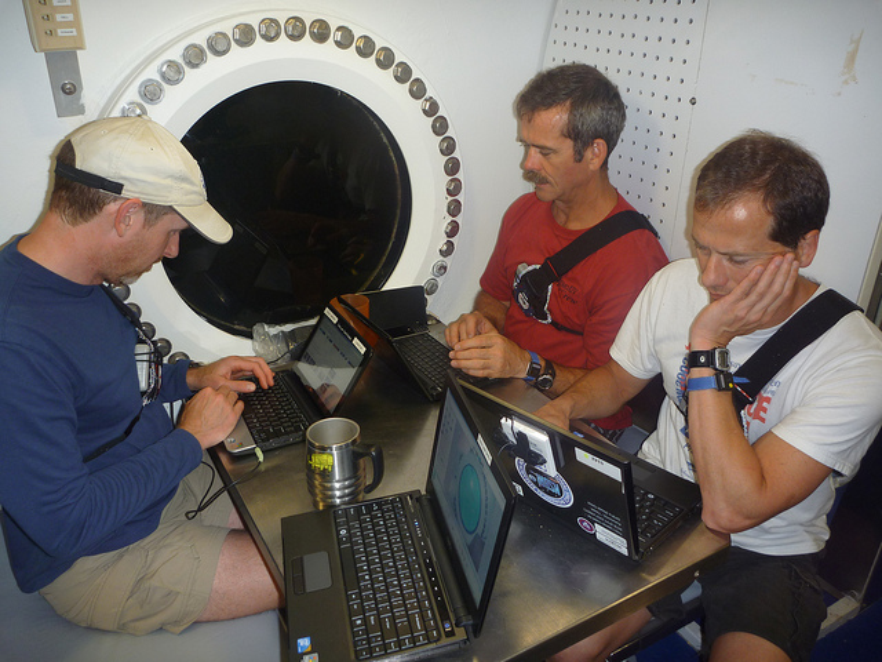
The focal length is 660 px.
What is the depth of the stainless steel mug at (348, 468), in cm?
142.4
